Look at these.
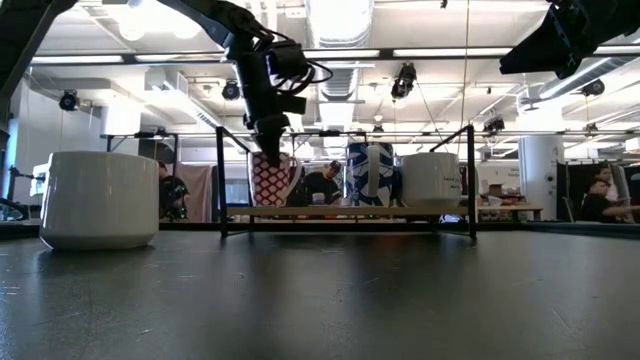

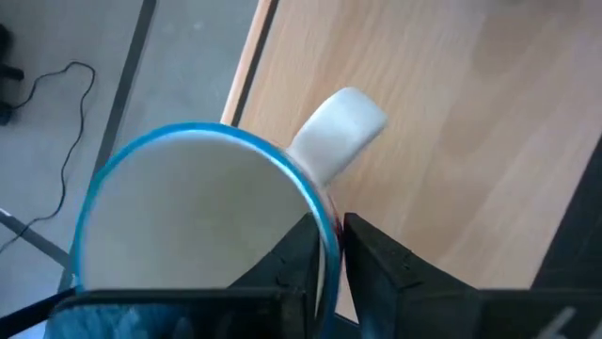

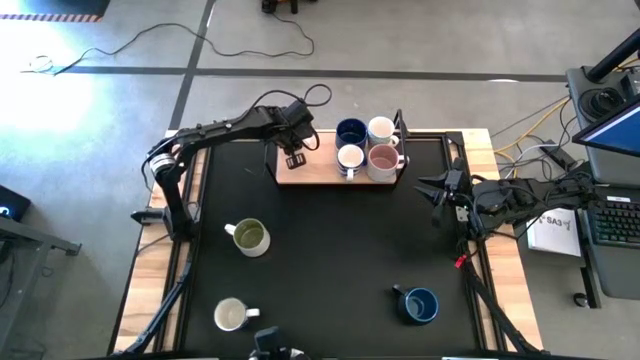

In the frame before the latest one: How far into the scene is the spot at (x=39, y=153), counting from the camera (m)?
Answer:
1.477
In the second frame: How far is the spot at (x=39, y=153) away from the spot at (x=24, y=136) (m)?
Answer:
0.137
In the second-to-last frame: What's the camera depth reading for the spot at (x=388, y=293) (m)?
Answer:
0.065
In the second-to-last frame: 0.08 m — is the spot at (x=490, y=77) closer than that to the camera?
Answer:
no
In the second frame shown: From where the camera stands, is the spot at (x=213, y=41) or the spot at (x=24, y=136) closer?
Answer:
spot at (x=213, y=41)
